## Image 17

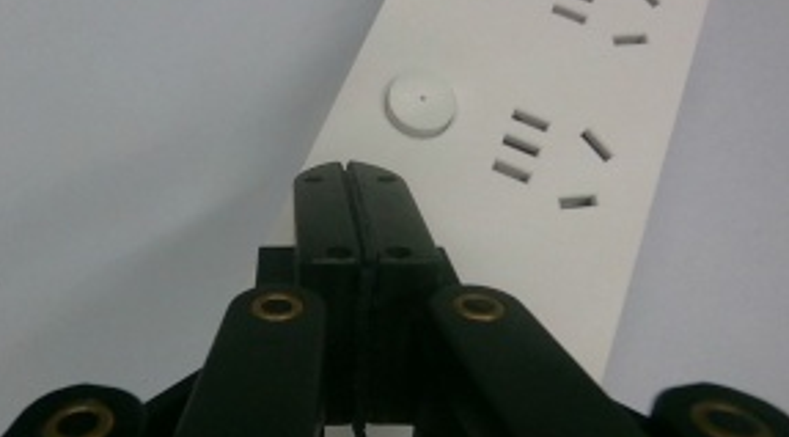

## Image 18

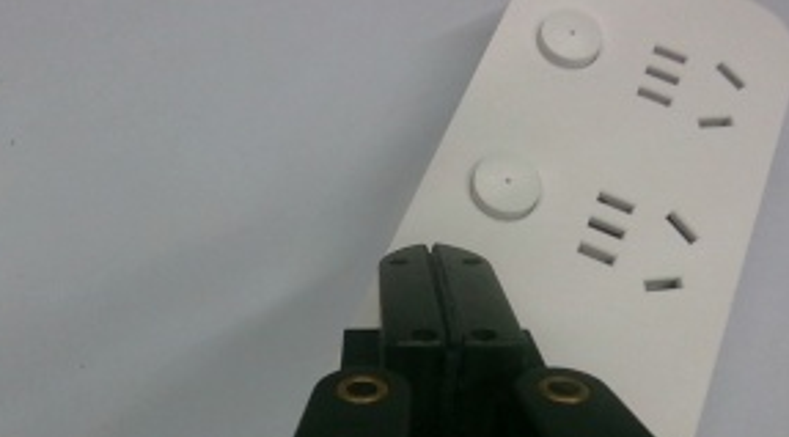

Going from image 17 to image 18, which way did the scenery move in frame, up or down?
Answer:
down
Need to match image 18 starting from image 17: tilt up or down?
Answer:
up
